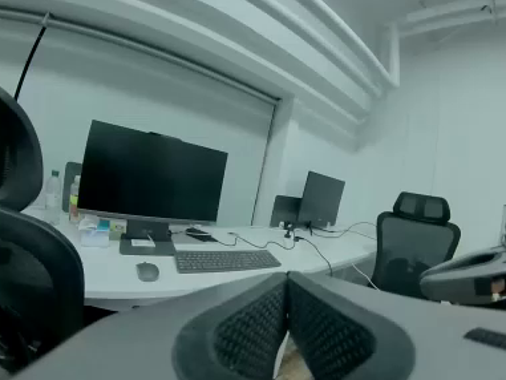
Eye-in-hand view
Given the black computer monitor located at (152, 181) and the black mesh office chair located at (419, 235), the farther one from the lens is the black mesh office chair.
